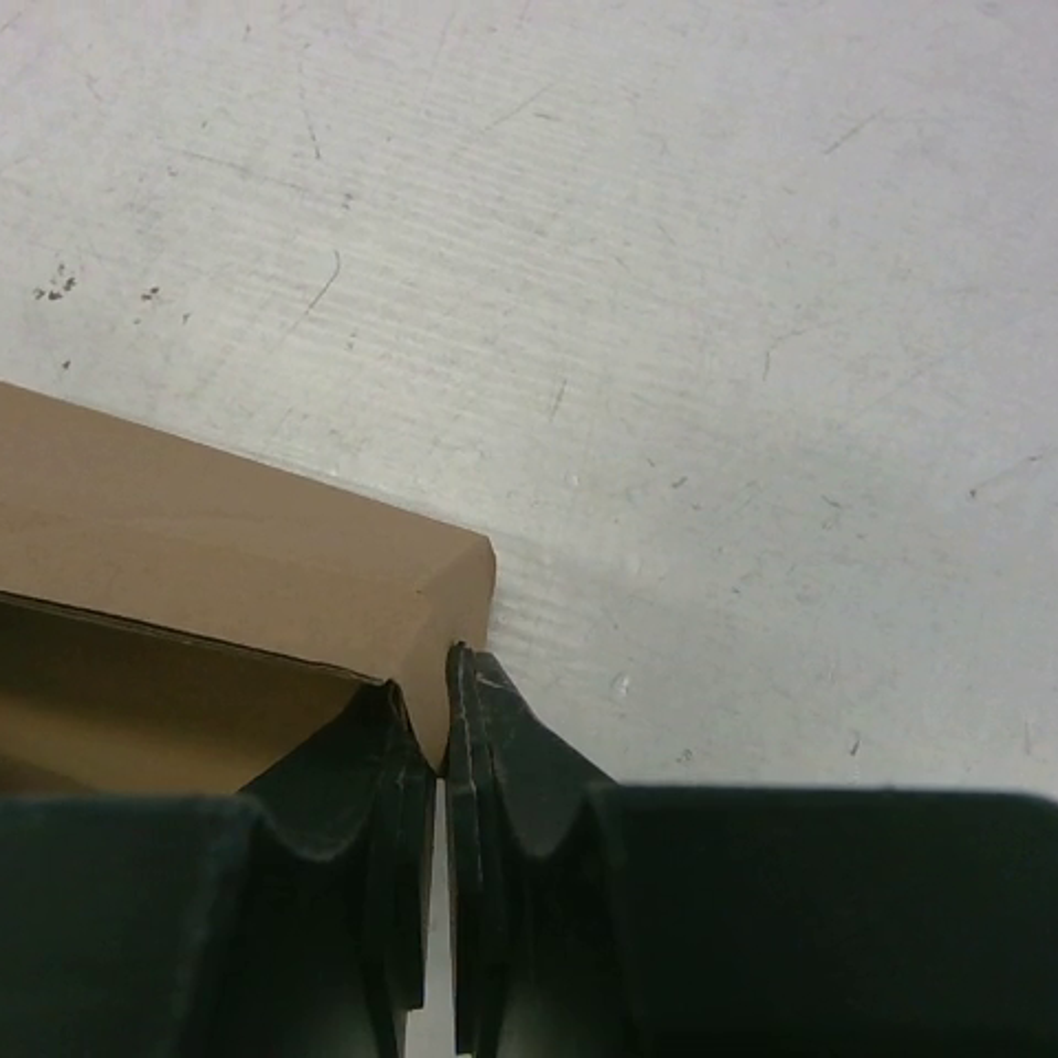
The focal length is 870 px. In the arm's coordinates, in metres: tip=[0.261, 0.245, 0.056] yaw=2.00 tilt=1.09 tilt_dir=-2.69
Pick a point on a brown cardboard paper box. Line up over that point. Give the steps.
Brown cardboard paper box: at (69, 596)
Going straight down, the gripper lands at: (428, 635)
Offset right in the picture ~ -0.048 m
Offset up in the picture ~ 0.003 m
Picture right, in the arm's axes = (cos(yaw), sin(yaw)) = (cos(2.00), sin(2.00)) = (-0.416, 0.909)
Picture up, in the arm's axes = (-sin(yaw), cos(yaw)) = (-0.909, -0.416)
Move = offset right * picture right + offset up * picture up = -0.048 * (-0.416, 0.909) + 0.003 * (-0.909, -0.416) = (0.017, -0.045) m
New position = tip + move = (0.261, 0.245) + (0.017, -0.045) = (0.278, 0.200) m
Length of the move = sqrt(0.017**2 + (-0.045)**2) = 0.048 m
Lined up to begin with (within 0.02 m)? 0.048 >= 0.02, so no
